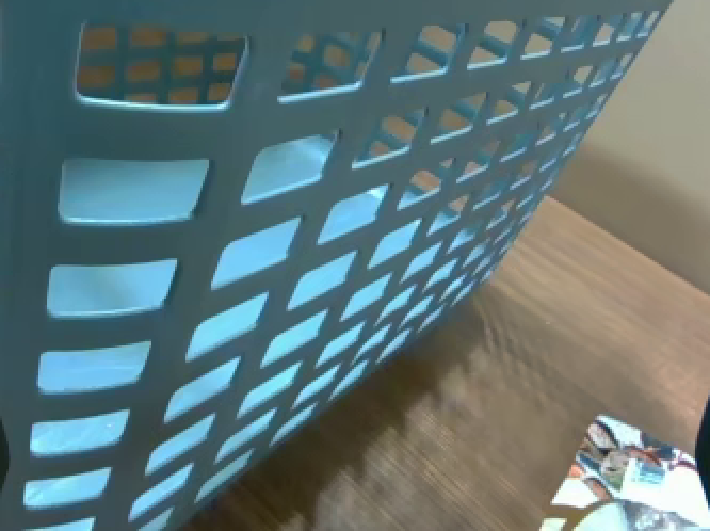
How far ahead, along the approach direction, is the basket located at (94, 133) from the gripper fingers?
24 millimetres
State the lateral offset of the basket located at (94, 133) with respect to the gripper tips.
(A) left: 38 millimetres
(B) right: 38 millimetres
(A)
